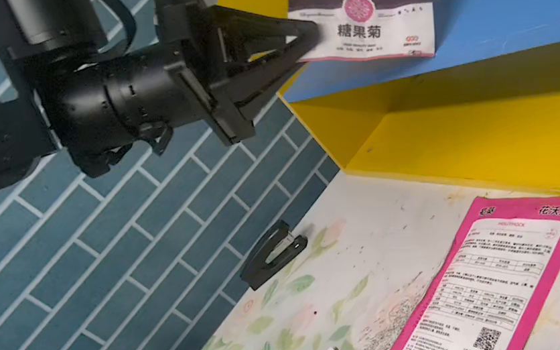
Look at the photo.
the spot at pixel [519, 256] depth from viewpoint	0.333 meters.
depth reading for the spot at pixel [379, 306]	0.419 meters.
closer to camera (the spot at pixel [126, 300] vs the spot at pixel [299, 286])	The spot at pixel [299, 286].
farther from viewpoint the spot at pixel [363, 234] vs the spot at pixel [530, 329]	The spot at pixel [363, 234].
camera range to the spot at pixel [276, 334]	0.529 meters.
